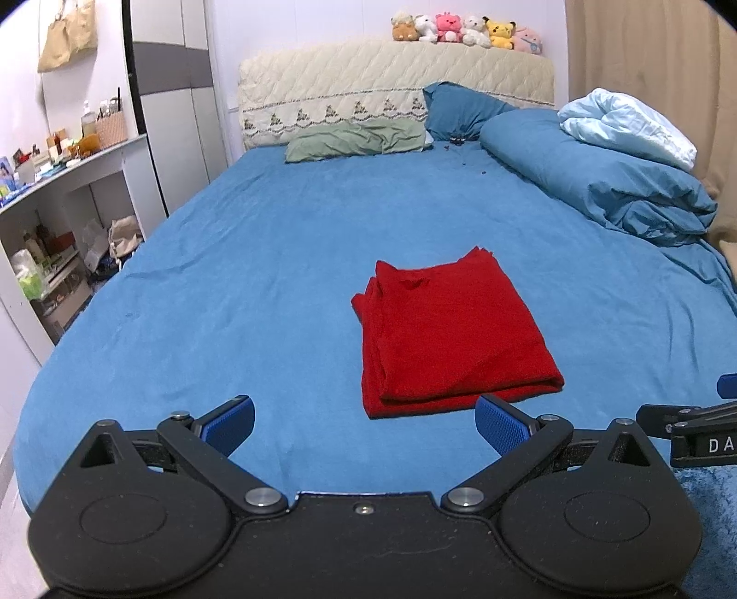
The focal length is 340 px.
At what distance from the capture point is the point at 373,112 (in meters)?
1.51

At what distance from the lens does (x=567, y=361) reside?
1.206 ft

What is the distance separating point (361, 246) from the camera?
643 millimetres

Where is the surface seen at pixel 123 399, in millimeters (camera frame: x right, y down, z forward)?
(-320, 102, 360)

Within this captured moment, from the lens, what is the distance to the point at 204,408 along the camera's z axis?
0.35 m

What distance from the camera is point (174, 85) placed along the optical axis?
106.2 cm

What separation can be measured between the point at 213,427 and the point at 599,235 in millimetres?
782

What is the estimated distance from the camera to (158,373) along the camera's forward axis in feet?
1.30

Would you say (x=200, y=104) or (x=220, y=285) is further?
(x=200, y=104)

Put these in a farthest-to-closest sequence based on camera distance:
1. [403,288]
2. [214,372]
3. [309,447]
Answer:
[403,288] > [214,372] > [309,447]

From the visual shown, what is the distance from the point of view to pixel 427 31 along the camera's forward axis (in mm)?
1293

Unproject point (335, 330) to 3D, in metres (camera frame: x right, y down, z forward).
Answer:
(-0.042, 0.011, 0.454)

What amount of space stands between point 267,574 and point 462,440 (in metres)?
0.29

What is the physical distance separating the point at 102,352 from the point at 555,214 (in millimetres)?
963

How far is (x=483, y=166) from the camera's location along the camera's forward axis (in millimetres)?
1079

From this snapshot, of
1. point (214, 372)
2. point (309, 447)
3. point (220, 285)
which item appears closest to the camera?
point (309, 447)

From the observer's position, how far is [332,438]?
0.32 metres

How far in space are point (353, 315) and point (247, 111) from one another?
166.0 centimetres

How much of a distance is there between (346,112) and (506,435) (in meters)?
1.79

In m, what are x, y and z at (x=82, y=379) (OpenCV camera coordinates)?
(-0.437, 0.089, 0.385)

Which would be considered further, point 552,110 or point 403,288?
point 552,110

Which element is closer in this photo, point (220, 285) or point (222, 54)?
point (220, 285)

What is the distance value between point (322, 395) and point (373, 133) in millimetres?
1278
